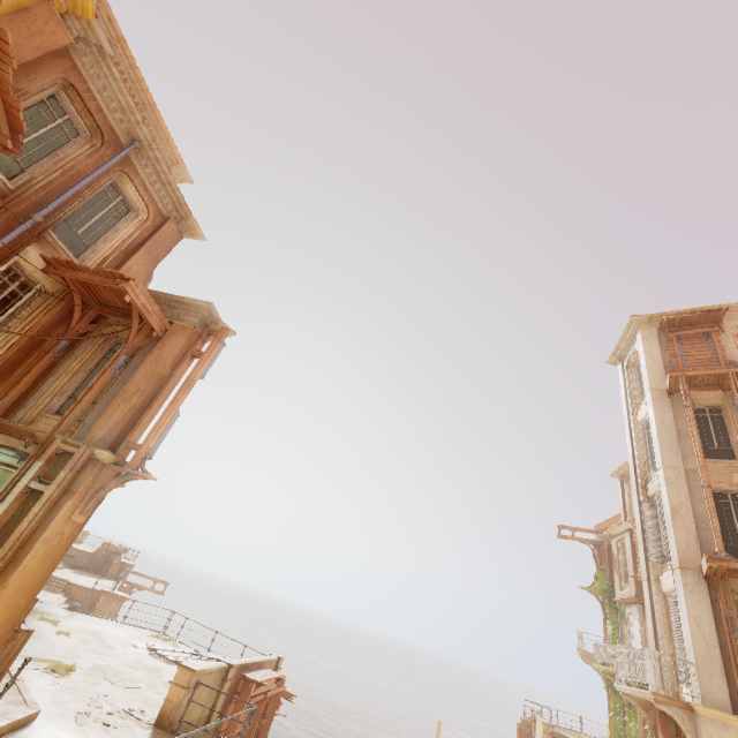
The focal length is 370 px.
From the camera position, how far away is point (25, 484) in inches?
297

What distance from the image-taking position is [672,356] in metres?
17.9

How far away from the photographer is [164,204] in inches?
492

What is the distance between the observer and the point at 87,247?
1081 cm

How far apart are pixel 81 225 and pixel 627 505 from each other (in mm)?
33420

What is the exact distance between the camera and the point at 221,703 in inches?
430

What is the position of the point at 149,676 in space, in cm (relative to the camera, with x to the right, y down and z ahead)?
(-709, 992, 1191)

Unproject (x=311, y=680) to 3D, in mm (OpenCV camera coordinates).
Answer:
(-10412, 56900, 67312)

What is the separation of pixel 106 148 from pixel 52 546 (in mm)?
10261

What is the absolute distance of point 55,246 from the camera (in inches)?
388

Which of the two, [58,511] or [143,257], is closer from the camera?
[58,511]

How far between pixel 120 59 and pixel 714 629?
91.5 feet

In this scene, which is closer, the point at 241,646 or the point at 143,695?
the point at 143,695

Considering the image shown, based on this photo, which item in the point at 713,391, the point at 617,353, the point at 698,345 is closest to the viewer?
the point at 713,391

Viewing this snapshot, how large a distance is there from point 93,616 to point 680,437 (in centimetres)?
2756

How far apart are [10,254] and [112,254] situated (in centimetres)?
258

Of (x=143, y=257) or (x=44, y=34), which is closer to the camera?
(x=44, y=34)

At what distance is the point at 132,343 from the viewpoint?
973cm

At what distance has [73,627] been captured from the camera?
46.9ft

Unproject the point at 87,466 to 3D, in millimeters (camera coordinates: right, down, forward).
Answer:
(-6148, 2125, 8047)

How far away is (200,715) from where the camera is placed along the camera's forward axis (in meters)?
10.1

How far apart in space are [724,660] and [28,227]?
23109 mm

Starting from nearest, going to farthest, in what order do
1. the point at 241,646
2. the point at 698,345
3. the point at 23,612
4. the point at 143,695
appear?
the point at 23,612
the point at 143,695
the point at 698,345
the point at 241,646
